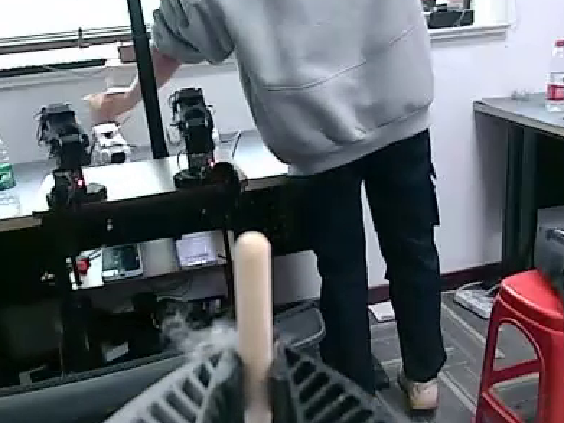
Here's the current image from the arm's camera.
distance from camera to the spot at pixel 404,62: 4.6 ft.
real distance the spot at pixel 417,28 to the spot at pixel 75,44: 3.6 ft.
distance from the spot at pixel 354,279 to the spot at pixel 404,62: 1.8 ft.
